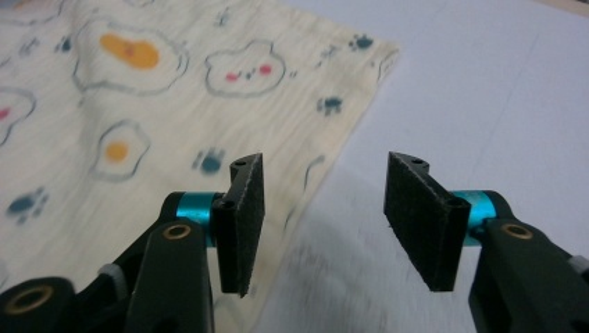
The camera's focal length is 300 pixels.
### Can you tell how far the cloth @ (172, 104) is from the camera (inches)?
7.0 inches

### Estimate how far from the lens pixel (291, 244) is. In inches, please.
5.2 inches

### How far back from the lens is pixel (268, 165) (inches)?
6.1 inches

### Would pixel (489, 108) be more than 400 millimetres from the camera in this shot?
No

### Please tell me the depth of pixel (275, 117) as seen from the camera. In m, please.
0.173 metres

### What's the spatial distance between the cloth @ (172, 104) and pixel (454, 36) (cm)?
20.1 centimetres

